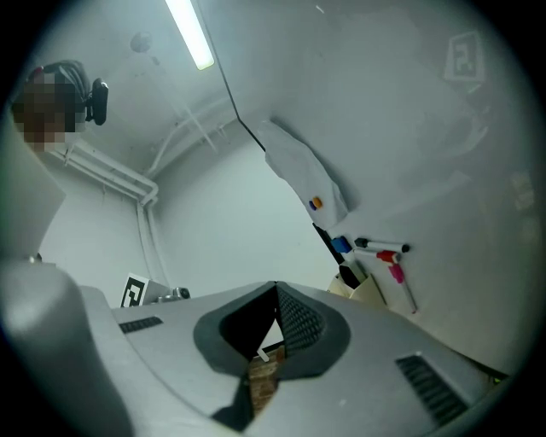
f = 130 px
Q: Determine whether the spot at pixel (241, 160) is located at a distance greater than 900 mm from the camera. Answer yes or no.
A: Yes.
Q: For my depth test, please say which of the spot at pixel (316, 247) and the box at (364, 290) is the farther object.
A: The spot at pixel (316, 247).
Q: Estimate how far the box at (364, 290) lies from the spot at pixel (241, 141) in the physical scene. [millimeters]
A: 2461 mm.
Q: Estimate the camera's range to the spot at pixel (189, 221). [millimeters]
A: 1711 mm.
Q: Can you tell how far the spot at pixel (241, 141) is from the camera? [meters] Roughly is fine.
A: 2.01 m.
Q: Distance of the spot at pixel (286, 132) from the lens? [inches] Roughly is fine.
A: 9 in.
